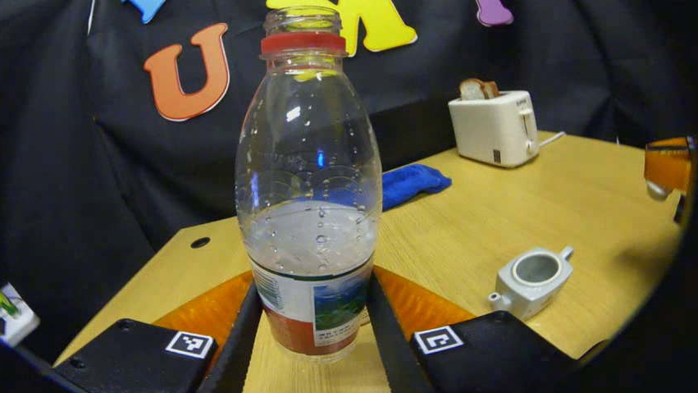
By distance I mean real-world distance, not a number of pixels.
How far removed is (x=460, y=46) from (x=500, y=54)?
0.481 feet

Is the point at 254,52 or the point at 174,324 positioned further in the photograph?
the point at 254,52

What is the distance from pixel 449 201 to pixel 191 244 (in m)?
0.538

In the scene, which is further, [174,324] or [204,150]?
[204,150]

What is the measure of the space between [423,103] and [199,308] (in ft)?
2.151

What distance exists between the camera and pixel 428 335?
7.2cm

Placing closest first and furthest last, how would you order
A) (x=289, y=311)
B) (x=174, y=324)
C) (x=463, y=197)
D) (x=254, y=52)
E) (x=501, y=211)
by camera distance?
(x=174, y=324) → (x=289, y=311) → (x=501, y=211) → (x=463, y=197) → (x=254, y=52)

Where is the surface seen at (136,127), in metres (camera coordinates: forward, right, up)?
(0.557, -0.619, 0.211)

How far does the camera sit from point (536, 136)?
0.426 meters

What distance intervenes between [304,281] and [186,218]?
75.7 cm

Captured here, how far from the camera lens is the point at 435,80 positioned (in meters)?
0.582

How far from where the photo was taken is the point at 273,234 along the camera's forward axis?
0.281 ft

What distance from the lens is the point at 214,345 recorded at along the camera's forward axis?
0.065m

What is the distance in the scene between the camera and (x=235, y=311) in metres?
0.094

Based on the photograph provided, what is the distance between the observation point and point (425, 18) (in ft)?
1.683

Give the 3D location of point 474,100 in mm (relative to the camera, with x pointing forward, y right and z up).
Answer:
(468, 268, 214)

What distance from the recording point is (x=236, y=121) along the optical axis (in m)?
0.595
